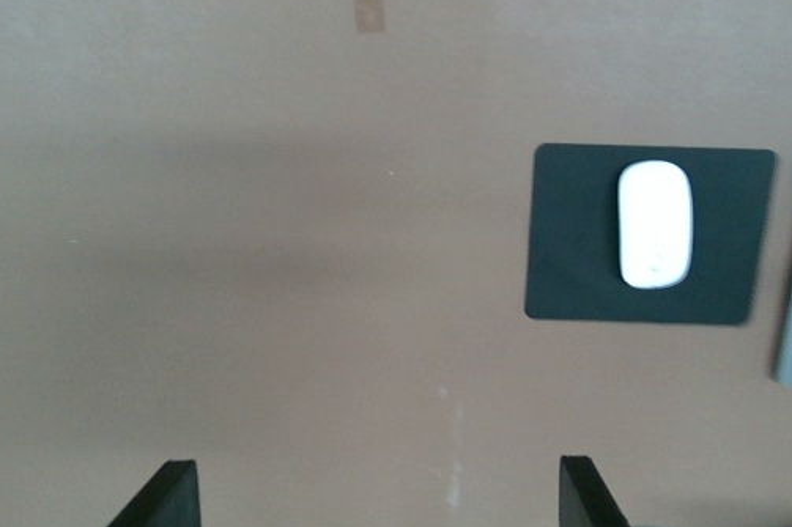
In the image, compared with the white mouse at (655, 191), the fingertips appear lower.
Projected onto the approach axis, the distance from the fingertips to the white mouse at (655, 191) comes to 0.359m.
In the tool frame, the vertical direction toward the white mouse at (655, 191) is up.
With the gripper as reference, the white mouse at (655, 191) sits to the right.
